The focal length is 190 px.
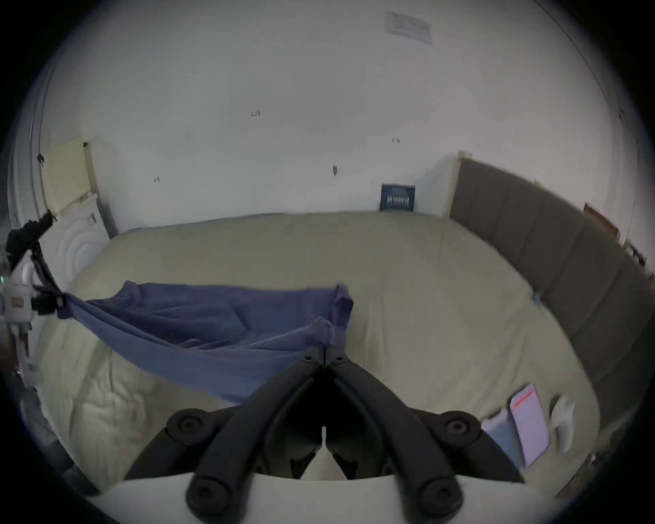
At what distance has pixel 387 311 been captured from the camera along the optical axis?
1.151 ft

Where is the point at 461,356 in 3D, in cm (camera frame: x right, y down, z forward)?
(22.8, 16.0, 25.4)

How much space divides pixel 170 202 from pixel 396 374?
125.0 cm

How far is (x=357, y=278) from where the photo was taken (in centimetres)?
43.2

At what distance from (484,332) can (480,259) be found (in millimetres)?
250

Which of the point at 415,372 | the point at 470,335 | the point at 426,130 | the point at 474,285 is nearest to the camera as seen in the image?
the point at 415,372

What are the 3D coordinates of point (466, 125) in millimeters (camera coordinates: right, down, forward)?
(711, -700, 656)

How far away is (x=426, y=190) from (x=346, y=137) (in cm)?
48.8

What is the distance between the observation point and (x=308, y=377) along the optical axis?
77mm

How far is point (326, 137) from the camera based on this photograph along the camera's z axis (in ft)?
2.40

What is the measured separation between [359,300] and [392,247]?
22.2 centimetres

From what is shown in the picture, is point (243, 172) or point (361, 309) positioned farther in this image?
point (243, 172)

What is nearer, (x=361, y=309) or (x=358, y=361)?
(x=358, y=361)

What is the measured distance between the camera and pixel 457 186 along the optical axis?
2.325 feet

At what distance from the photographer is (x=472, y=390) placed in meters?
0.20

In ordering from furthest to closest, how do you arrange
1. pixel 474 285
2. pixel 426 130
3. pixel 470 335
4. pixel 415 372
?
1. pixel 426 130
2. pixel 474 285
3. pixel 470 335
4. pixel 415 372

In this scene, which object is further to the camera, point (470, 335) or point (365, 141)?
point (365, 141)

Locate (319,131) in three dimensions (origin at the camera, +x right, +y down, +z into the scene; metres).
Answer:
(-0.035, -0.562, 0.712)

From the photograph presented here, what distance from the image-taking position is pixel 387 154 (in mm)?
778

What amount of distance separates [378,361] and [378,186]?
2.661ft

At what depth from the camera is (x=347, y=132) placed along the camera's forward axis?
718mm

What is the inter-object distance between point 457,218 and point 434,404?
785mm

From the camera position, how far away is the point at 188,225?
0.79 meters
